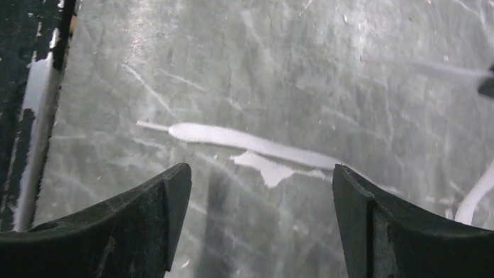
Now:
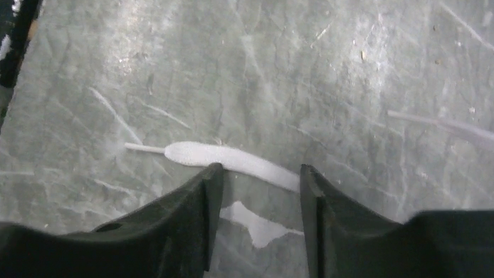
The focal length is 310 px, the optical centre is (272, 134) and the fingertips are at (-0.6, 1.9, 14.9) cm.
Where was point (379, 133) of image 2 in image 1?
[365, 84]
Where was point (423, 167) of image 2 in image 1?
[406, 111]
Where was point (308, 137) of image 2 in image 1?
[304, 92]
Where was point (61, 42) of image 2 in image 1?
[97, 29]
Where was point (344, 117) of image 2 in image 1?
[333, 73]
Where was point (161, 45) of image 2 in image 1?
[177, 25]
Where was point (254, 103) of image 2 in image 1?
[256, 66]
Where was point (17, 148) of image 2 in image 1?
[71, 117]
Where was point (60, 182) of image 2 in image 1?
[106, 142]
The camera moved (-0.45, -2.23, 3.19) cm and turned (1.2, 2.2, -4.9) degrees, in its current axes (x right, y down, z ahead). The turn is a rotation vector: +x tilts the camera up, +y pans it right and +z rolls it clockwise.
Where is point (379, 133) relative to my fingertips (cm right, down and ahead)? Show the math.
In image 1: (365, 84)
Lens distortion: small
Without the rotation = (365, 84) rotated by (-1.2, -2.2, 4.9) degrees = (356, 99)
Disparity in y = 99 - 133 = -34 px
Pixels from centre = 99 - 134 = -35 px
Depth = (focal length * move down - pixels from centre * move ahead) / disparity = (310 * (-2.23) - (-35) * 3.19) / (-34) = (-691.3 - (-111.65)) / (-34) = -579.65 / (-34) = 17.0 cm
Right of the camera = (x - centre x) * depth / focal length = (379 - 272) * 17.0 / 310 = 5.9 cm
Down from the camera = (y - centre y) * depth / focal length = (133 - 134) * 17.0 / 310 = -0.1 cm
Offset = (right, down, depth) - fingertips = (5.9, -0.1, 17.0) - (-0.6, 1.9, 14.9) = (6.5, -2.0, 2.1) cm
Would closing now pinch that exact spot? no
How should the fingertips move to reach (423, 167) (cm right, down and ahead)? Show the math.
In image 1: (406, 111)
Lens distortion: small
Without the rotation = (406, 111) rotated by (-1.2, -2.2, 4.9) degrees = (393, 129)
Disparity in y = 129 - 167 = -38 px
Pixels from centre = 129 - 134 = -5 px
Depth = (focal length * move down - pixels from centre * move ahead) / disparity = (310 * (-2.23) - (-5) * 3.19) / (-38) = (-691.3 - (-15.95)) / (-38) = -675.35 / (-38) = 17.8 cm
Right of the camera: about 8.8 cm
Down from the camera: about 2.0 cm
Offset = (right, down, depth) - fingertips = (8.8, 2.0, 17.8) - (-0.6, 1.9, 14.9) = (9.4, 0.1, 2.9) cm
Would closing now pinch that exact spot? no
